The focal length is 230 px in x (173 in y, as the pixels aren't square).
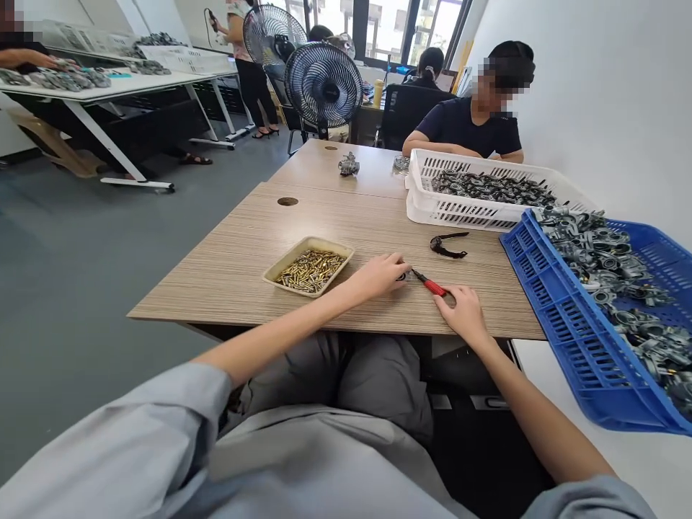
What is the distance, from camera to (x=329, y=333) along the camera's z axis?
0.654 meters

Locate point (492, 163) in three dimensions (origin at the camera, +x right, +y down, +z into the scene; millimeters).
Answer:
(731, -636, 1019)

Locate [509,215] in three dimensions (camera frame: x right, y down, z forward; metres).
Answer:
(0.514, -0.185, 0.633)

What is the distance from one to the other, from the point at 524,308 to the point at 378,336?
395 millimetres

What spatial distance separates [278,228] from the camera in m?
1.321

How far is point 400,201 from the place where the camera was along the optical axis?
1055mm

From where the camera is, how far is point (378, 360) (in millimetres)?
572

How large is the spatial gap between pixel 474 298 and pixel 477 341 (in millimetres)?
106

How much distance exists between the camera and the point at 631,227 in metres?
0.619

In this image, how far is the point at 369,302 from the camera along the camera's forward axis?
0.501 m

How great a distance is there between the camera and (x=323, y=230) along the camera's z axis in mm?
1227

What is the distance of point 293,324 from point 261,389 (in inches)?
16.60

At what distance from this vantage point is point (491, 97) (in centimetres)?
98.5

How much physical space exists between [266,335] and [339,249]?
14.47 inches

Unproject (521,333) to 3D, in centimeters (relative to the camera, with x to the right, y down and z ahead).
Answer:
(38.2, 21.7, 43.4)

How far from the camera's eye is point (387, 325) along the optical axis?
1.551ft
